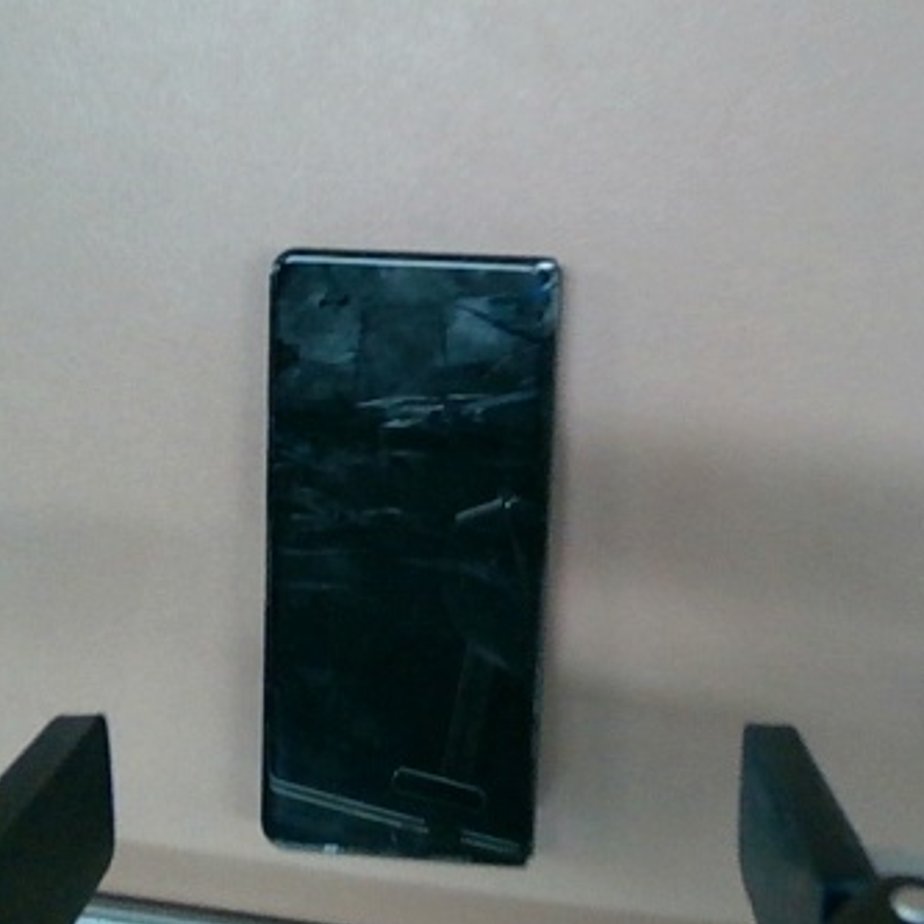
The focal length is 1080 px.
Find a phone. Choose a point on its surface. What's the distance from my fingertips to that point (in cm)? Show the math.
Where the fingertips would meet: at (435, 750), depth: about 16.4 cm
Phone: at (409, 425), depth: about 26.0 cm
Forward = object depth - fingertip depth = 26.0 - 16.4 = 9.6 cm
Right of the fingertips: about -1.3 cm
Down from the fingertips: about -4.4 cm
Straight-line distance = sqrt(forward^2 + right^2 + down^2) = sqrt(9.6^2 + (-1.3)^2 + (-4.4)^2) = 10.6 cm
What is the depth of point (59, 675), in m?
0.288
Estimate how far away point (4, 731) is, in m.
0.291
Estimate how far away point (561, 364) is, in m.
0.272
